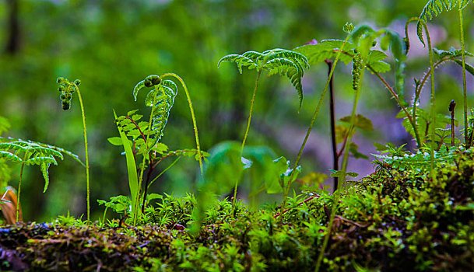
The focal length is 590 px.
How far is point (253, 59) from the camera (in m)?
0.380
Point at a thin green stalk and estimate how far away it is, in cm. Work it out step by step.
Pixel: (313, 121)
Opposite edges: (280, 213), (347, 34)
Size in the image = √((347 - 280)² + (213 - 34)²) = 191 px
Real size ≈ 11.6 cm
Distance from the camera = focal length × real size / size in the image = 590 × 11.6 / 191 = 35.8 cm
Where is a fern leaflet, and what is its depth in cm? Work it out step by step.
Pixel: (273, 64)
Opposite edges: (222, 57), (303, 71)
Size in the image = √((303 - 222)² + (71 - 57)²) = 82 px
Real size ≈ 5.0 cm
Distance from the camera = focal length × real size / size in the image = 590 × 5.0 / 82 = 36.0 cm
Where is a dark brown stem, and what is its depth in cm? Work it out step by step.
Pixel: (333, 123)
Opposite edges: (328, 60), (335, 190)
Size in the image = √((335 - 328)² + (190 - 60)²) = 130 px
Real size ≈ 10.4 cm
Distance from the camera = focal length × real size / size in the image = 590 × 10.4 / 130 = 47.2 cm
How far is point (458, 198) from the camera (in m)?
0.321
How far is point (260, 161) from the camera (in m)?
0.289
